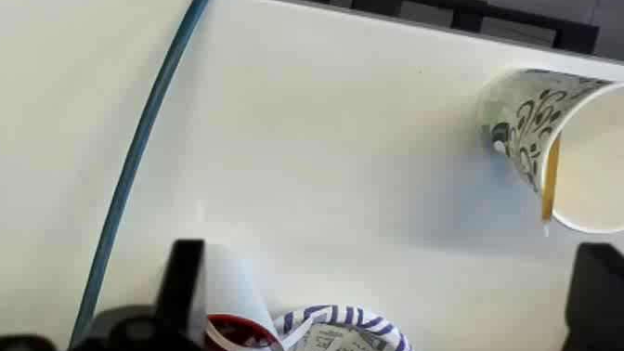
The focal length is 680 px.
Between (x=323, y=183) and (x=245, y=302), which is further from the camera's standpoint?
(x=323, y=183)

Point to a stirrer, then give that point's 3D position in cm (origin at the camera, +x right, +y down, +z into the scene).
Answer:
(550, 179), at (12.7, 0.3, 37.8)

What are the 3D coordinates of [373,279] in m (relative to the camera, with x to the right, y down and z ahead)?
(0.045, 0.078, 0.509)

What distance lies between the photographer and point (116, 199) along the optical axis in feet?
1.353

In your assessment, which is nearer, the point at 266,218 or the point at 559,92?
the point at 559,92

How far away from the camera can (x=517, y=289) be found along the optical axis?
53.7 centimetres

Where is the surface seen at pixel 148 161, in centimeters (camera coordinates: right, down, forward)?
(-10.9, -1.0, 44.7)

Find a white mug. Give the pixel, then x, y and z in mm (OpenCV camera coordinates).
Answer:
(236, 290), at (-46, 70, 411)

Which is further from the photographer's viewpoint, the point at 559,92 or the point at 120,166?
the point at 120,166

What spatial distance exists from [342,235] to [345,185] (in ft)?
0.126

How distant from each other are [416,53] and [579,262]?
31.4 centimetres

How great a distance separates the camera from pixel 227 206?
0.467 meters

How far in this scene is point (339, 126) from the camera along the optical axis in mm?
464

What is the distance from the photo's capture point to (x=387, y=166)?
0.480 m

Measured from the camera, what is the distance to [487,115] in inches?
18.16

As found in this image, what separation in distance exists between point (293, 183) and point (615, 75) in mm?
228

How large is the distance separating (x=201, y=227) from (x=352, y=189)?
108mm

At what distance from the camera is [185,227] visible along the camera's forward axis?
46.6 centimetres

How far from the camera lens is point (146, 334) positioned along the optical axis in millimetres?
111
